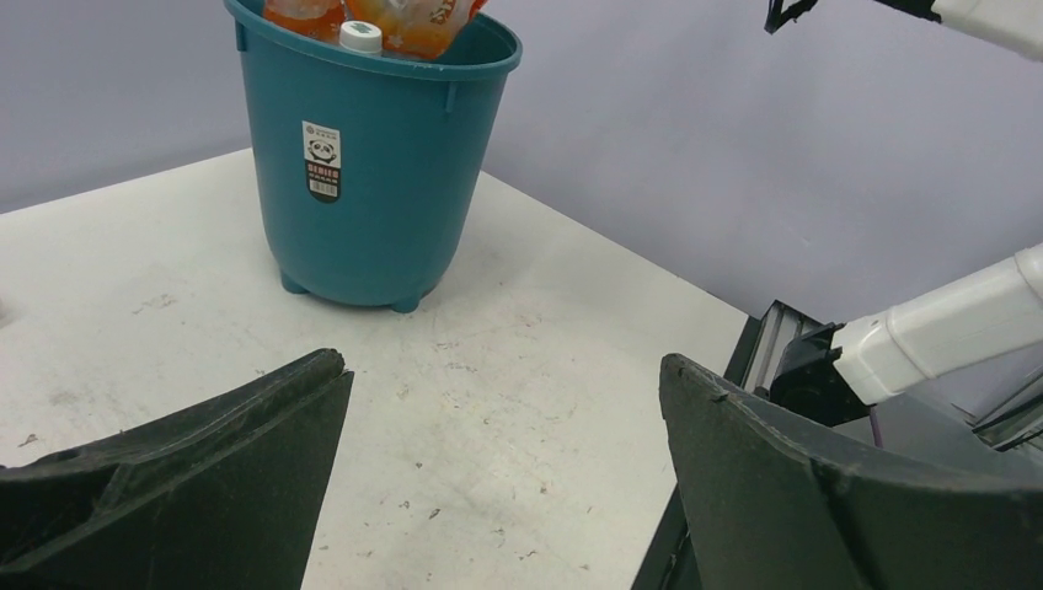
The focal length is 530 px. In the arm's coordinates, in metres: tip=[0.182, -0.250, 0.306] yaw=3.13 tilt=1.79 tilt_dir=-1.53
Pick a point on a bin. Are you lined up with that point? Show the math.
Bin: at (358, 172)
Going straight down, the gripper lands: below the image
Gap right in the image ~ -0.103 m
Gap up in the image ~ 0.300 m
Image right, in the arm's axes = (cos(yaw), sin(yaw)) = (cos(3.13), sin(3.13)) = (-1.000, 0.012)
Image up, in the arm's axes = (-sin(yaw), cos(yaw)) = (-0.012, -1.000)
Move = gap right * image right + gap up * image up = -0.103 * (-1.000, 0.012) + 0.300 * (-0.012, -1.000) = (0.099, -0.301) m
Goal = tip + move = (0.182, -0.250) + (0.099, -0.301) = (0.281, -0.551) m
Length of the move = sqrt(0.099**2 + (-0.301)**2) = 0.317 m
Lined up (within 0.02 m)? 0.317 >= 0.02, so no
